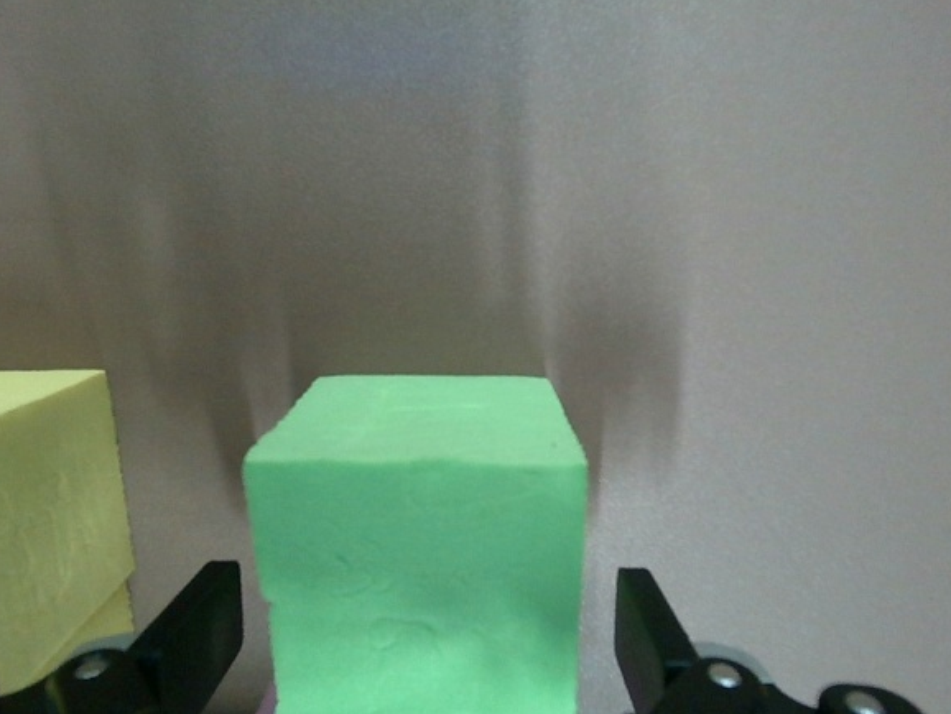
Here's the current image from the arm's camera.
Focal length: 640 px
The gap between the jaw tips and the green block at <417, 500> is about 2.7 inches.
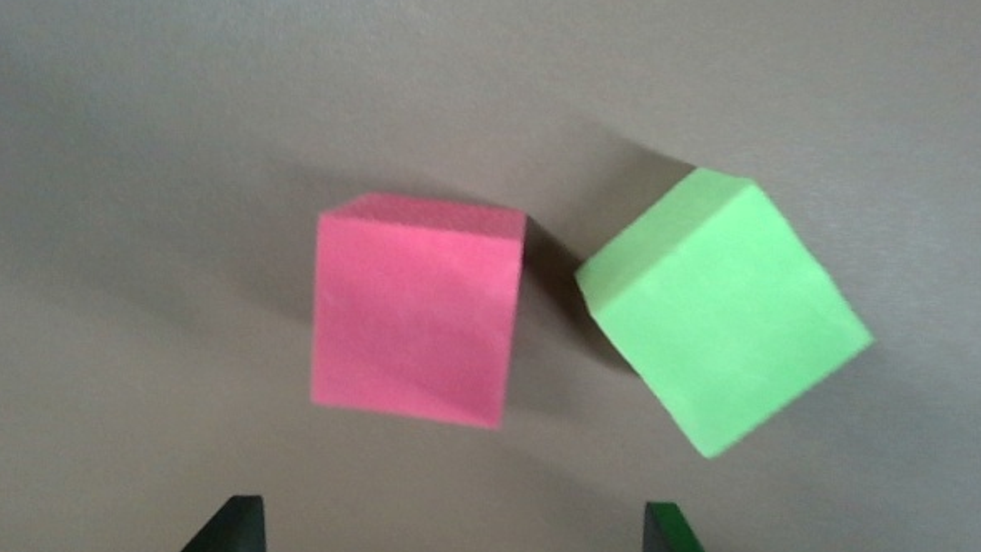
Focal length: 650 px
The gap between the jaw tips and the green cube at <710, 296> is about 3.8 inches.
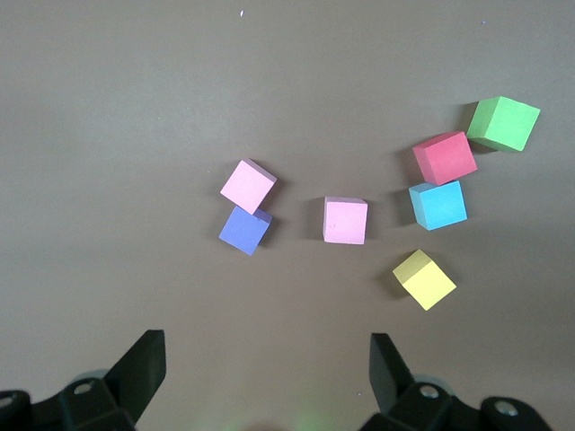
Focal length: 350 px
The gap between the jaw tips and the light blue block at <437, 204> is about 16.8 inches.
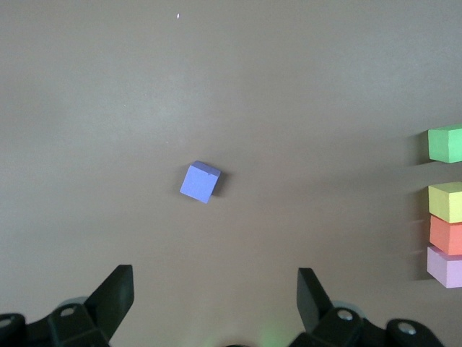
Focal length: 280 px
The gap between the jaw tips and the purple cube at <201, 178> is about 15.3 inches.
